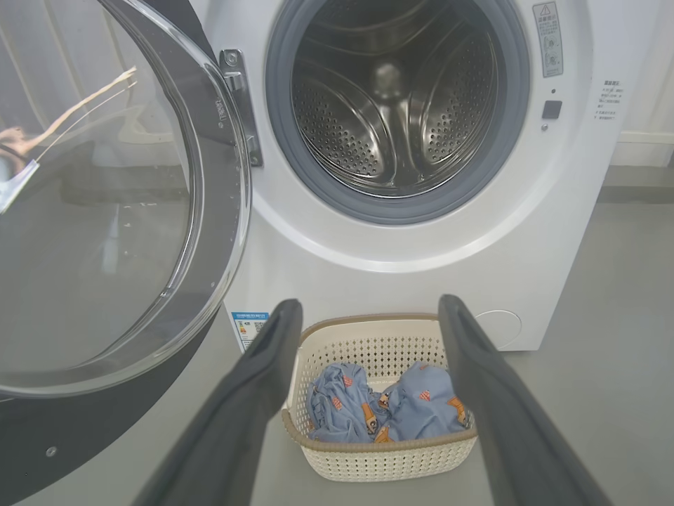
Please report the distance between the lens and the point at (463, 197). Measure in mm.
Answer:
Somewhere near 488 mm.
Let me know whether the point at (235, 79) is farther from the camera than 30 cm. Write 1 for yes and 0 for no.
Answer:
1
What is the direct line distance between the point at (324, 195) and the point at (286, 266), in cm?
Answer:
Somewhere around 13.1 cm.
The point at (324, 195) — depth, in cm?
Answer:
About 50.1 cm.
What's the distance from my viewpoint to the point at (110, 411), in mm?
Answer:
Around 326 mm.
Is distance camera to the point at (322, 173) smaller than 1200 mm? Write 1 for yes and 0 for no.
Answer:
1
